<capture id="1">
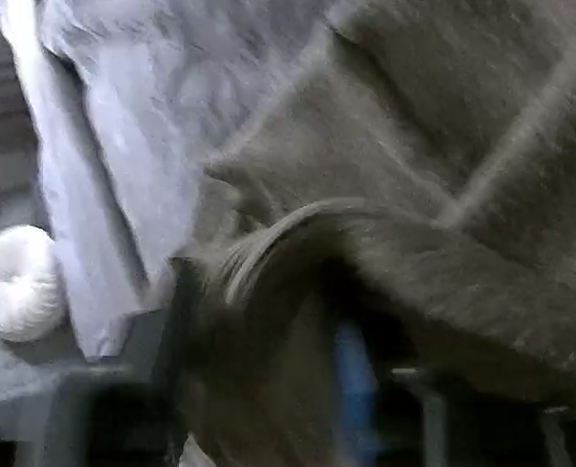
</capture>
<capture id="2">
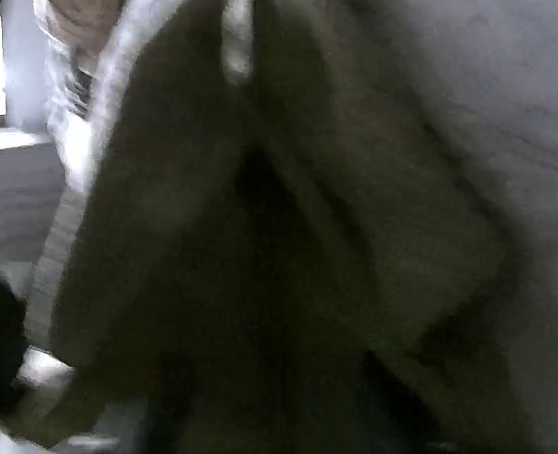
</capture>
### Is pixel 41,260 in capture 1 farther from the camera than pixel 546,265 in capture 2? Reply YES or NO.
YES.

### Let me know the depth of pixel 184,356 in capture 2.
Around 0.121 meters.

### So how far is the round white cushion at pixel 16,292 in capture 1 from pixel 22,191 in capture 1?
Around 0.523 meters.

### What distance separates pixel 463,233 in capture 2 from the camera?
Around 0.078 meters.

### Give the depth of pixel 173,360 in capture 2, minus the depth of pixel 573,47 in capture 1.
0.049 meters.

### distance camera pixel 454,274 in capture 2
Around 0.079 meters.

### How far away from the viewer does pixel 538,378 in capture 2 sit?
Around 0.063 meters.

